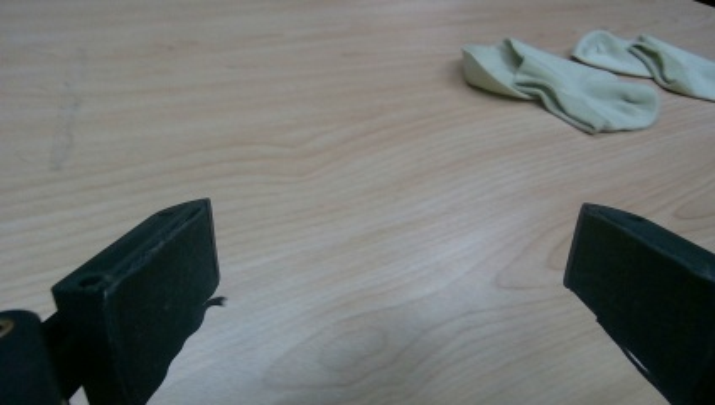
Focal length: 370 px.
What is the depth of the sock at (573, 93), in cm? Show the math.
Actual span ≈ 14.0 cm
Endpoints: (462, 55), (653, 122)
Apparent span = √((653 - 462)² + (122 - 55)²) = 202 px
Depth = focal length × actual span / apparent span = 370 × 14.0 / 202 = 25.6 cm
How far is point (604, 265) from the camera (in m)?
0.081
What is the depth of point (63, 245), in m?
0.154
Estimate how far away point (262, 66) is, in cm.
28.1
